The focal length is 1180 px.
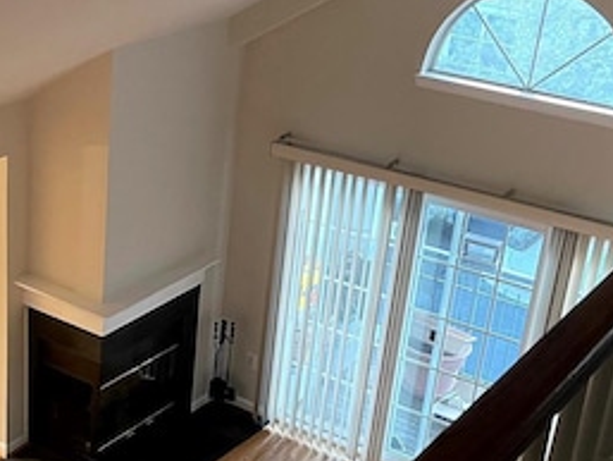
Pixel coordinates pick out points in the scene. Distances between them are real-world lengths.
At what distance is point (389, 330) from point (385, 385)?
0.36m

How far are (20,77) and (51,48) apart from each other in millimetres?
509

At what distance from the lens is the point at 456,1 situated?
263 inches

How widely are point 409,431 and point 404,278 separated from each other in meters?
1.05

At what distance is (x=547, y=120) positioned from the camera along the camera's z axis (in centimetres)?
662

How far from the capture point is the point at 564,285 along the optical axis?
6770 millimetres

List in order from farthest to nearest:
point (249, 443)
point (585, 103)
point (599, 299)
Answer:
point (249, 443), point (585, 103), point (599, 299)

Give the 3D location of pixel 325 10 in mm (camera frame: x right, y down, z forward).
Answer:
(98, -1281, 7112)

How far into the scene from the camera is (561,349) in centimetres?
162

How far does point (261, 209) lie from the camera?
773cm

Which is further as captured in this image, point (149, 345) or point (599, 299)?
point (149, 345)

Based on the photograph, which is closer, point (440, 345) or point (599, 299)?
point (599, 299)

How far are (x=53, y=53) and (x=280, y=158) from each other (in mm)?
2180

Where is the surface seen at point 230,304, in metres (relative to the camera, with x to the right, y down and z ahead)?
(-0.53, 0.51, 8.09)

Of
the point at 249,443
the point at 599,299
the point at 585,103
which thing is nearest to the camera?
the point at 599,299

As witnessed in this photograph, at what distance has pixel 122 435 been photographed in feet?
24.2

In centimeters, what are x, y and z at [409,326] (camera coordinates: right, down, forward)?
(62, 59, 734)

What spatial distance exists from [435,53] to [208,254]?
6.57ft

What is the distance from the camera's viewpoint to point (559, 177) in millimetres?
6641

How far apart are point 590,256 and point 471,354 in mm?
990

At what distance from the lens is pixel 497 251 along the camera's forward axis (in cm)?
702

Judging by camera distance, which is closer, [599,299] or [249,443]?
[599,299]

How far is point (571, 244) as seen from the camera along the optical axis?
669 centimetres
